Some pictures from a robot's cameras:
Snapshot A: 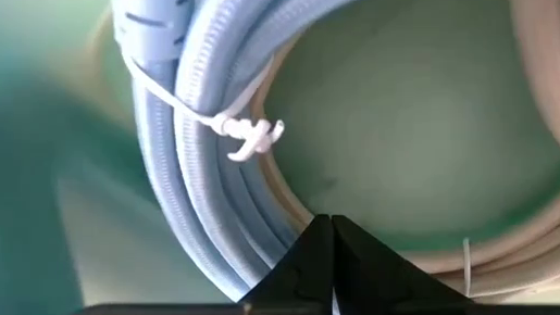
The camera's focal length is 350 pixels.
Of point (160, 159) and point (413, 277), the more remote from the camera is point (160, 159).
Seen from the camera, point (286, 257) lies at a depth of 75 mm.
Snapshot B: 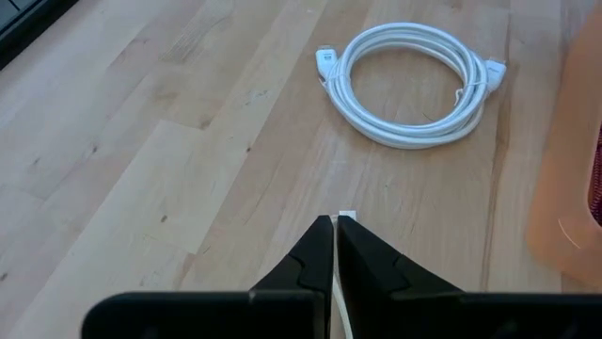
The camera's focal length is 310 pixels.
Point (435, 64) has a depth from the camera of 289 mm.
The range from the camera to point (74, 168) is 260 mm.
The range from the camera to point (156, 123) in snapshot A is 96 mm.
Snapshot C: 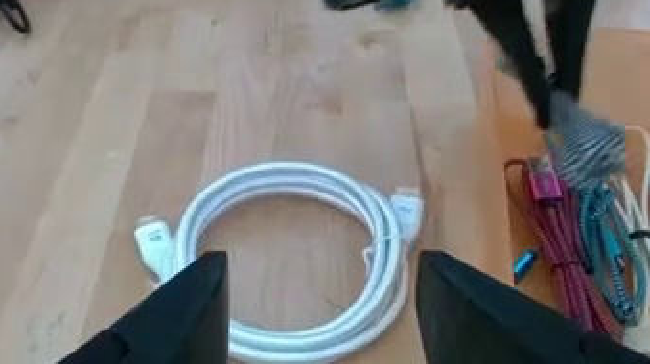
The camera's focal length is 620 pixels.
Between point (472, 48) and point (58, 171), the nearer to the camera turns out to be point (58, 171).
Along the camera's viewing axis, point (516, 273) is 353 mm out.
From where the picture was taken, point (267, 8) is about 539 mm away.
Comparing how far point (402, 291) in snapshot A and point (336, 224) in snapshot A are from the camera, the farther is point (336, 224) in snapshot A.
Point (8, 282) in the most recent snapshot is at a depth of 339 mm.
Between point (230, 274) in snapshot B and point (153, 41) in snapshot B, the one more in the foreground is point (230, 274) in snapshot B.
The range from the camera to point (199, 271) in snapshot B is 212 mm.
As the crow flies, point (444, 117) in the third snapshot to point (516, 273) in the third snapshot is 133 mm.
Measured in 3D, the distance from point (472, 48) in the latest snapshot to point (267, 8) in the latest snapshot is 177 mm.
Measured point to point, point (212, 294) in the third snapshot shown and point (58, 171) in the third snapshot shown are 354 mm apart.
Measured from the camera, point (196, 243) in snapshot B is 222 mm away.
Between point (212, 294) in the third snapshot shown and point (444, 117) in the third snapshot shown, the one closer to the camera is point (212, 294) in the third snapshot shown.
